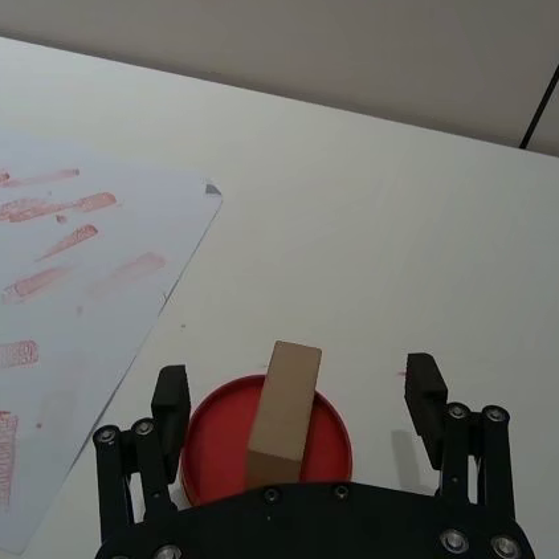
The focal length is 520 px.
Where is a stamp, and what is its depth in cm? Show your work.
Position in the image: (285, 412)
Opposite edges: (256, 413), (309, 422)
Span in pixels = sqrt((309 - 256)^2 + (422 - 413)^2) = 54 px
True span: about 1.9 cm
Depth = focal length * true span / span in pixels = 520 * 1.9 / 54 = 18.3 cm
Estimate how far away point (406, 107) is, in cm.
41.5
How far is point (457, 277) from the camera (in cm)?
30.4
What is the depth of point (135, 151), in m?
0.344
